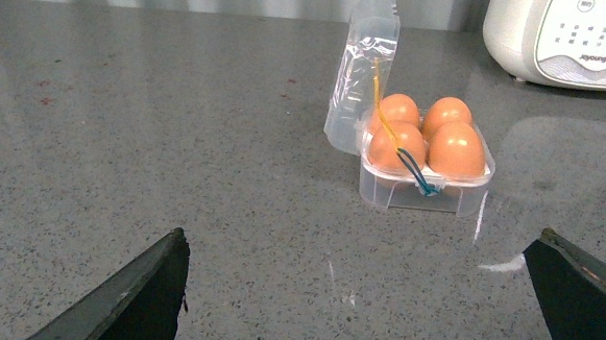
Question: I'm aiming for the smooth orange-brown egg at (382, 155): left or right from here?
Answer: Right

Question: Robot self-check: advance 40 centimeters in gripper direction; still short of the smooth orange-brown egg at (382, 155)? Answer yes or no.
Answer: No

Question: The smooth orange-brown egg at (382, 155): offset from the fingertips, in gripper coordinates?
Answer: Right: 3.6 centimeters, down: 8.0 centimeters, forward: 18.3 centimeters

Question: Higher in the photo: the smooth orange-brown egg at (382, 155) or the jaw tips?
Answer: The smooth orange-brown egg at (382, 155)

